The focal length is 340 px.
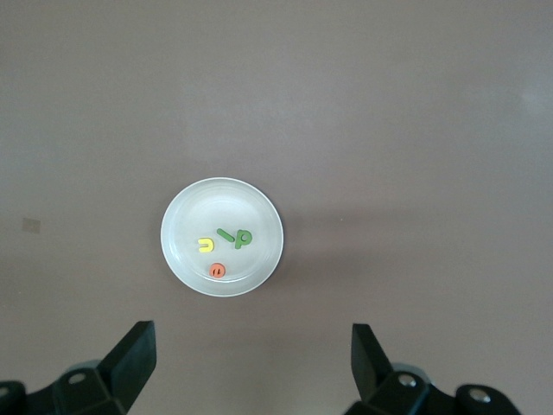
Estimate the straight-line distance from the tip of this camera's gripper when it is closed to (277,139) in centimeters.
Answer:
41.5

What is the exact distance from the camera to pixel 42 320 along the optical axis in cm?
58.8

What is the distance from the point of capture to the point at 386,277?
57.0 cm

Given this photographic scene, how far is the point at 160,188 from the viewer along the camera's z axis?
0.554m

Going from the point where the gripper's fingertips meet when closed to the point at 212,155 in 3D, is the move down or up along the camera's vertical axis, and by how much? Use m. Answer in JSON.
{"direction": "up", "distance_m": 0.147}

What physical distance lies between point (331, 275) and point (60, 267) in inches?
18.42

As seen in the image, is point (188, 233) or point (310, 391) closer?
point (188, 233)

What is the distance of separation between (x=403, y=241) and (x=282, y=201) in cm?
21.3

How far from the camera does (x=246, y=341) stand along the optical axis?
1.934ft

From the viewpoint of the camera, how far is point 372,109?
1.749 ft

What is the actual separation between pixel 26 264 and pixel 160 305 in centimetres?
24.2

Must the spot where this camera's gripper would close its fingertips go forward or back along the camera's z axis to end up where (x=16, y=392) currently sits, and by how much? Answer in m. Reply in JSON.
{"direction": "back", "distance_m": 0.065}

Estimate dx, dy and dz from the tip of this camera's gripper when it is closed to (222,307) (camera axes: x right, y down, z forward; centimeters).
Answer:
(-8.7, 11.2, 41.8)

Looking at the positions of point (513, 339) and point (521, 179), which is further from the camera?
point (513, 339)

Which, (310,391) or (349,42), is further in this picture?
(310,391)

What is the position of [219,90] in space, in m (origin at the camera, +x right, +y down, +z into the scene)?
(-0.095, -0.189, 0.531)

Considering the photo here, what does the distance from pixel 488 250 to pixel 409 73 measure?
1.059ft

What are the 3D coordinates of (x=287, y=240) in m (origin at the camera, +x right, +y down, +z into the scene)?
(0.015, 0.054, 0.565)

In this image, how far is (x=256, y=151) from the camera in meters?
0.545

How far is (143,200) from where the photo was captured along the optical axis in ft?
1.828

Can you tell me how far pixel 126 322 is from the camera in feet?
1.928

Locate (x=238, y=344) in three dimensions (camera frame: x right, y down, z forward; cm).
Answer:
(-7.0, 24.0, 59.1)

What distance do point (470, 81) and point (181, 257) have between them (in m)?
0.547

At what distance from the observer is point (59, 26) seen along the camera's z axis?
1.703ft

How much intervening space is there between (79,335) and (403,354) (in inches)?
22.79
